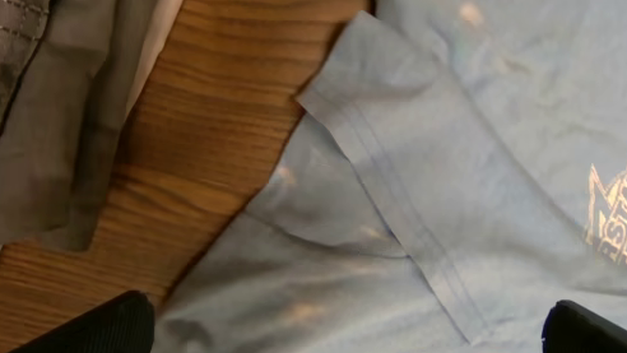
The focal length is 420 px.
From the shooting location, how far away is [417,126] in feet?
0.667

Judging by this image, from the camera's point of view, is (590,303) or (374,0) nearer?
(374,0)

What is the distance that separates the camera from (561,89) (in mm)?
203

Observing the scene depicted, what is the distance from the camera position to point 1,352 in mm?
213

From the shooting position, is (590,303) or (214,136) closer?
(214,136)

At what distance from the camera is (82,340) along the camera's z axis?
0.249ft

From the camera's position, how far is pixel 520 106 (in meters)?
0.204

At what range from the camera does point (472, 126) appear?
0.205 metres

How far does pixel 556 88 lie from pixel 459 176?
0.069 m

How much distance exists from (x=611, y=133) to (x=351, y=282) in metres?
0.161

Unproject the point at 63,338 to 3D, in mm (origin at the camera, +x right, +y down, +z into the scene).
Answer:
(-42, 27, 73)

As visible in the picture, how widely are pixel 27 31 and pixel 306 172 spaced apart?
0.118 meters

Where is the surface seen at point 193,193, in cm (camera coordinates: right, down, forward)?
(-5.7, 0.8, 20.5)

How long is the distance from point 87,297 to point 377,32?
0.623 ft

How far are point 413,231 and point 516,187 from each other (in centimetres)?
5.9

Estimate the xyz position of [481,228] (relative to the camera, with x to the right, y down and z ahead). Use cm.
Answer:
(8.8, 2.8, 21.2)

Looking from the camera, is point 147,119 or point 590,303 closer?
point 147,119

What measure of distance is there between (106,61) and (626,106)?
0.814ft

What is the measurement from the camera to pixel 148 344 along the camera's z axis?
0.100 m

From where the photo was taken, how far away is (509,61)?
0.200 meters

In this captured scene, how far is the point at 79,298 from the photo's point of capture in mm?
211
